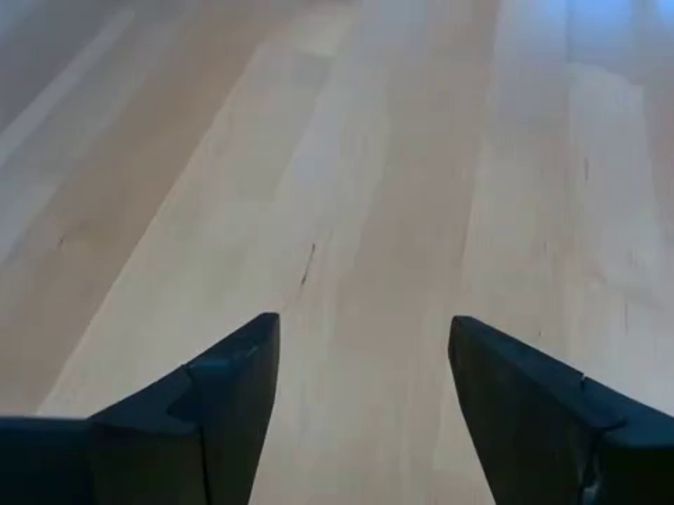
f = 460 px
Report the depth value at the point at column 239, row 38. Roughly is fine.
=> About 10 inches.
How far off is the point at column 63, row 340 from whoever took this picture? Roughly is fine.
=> About 6 inches.
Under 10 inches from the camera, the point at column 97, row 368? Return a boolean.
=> True
